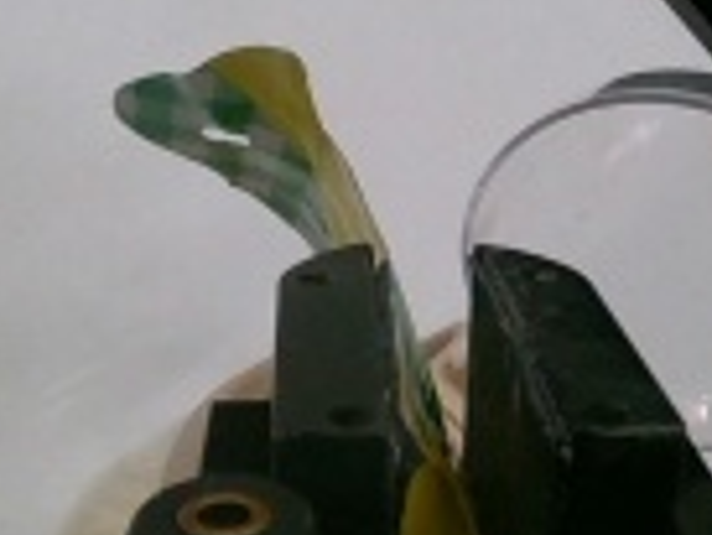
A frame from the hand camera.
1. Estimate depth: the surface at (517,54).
approximately 0.443m
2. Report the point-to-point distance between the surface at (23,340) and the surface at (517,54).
approximately 0.230m
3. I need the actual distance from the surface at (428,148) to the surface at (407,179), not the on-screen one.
approximately 0.017m
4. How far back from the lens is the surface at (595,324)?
approximately 0.096m
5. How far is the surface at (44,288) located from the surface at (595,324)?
approximately 0.241m
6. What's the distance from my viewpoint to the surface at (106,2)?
approximately 0.357m
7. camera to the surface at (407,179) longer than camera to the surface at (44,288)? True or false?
true
